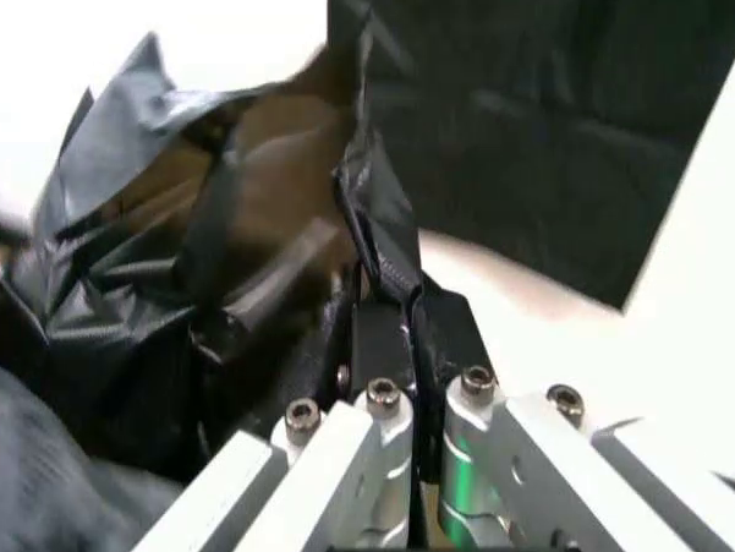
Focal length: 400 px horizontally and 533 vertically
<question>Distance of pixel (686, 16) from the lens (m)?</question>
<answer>Approx. 0.27 metres</answer>
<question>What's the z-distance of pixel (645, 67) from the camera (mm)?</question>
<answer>Approx. 289 millimetres</answer>
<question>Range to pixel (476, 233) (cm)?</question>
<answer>Approx. 39 centimetres</answer>
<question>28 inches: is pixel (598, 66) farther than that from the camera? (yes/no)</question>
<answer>No</answer>
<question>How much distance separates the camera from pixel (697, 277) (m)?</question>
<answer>Approx. 0.38 metres</answer>
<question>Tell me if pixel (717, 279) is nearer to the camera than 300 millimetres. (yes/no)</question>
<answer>No</answer>
